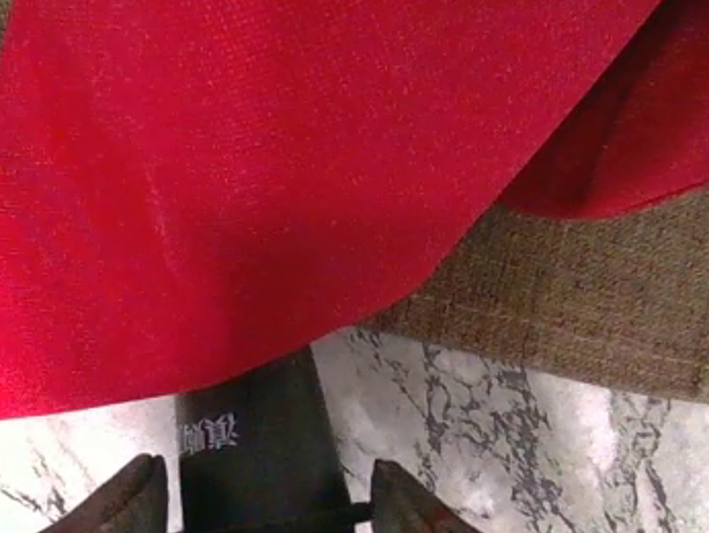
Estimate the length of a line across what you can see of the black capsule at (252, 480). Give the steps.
Actual size ≈ 2.8 cm
Endpoints: (182, 507), (336, 449)
Size in pixels = sqrt((336 - 182)^2 + (507 - 449)^2) = 165 px
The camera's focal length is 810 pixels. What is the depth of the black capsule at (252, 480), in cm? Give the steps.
Distance from the camera = focal length * actual size / size in pixels = 810 * 2.8 / 165 = 13.7 cm
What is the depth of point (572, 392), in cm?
16.5
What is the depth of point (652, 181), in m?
0.126
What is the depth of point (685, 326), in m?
0.164
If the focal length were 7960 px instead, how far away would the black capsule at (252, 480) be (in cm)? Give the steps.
Distance from the camera = focal length * actual size / size in pixels = 7960 * 2.8 / 165 = 135.1 cm
